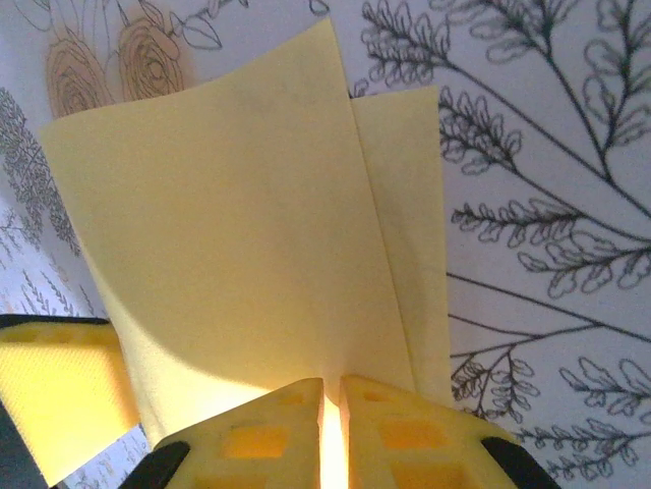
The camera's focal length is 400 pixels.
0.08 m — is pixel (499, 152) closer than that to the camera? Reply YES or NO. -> YES.
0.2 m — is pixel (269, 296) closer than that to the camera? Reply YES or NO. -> YES.
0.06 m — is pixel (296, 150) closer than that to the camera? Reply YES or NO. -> NO.
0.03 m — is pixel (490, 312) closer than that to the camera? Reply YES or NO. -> NO.
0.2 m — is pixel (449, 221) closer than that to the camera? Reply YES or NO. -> YES.
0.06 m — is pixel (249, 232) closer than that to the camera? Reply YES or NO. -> NO.
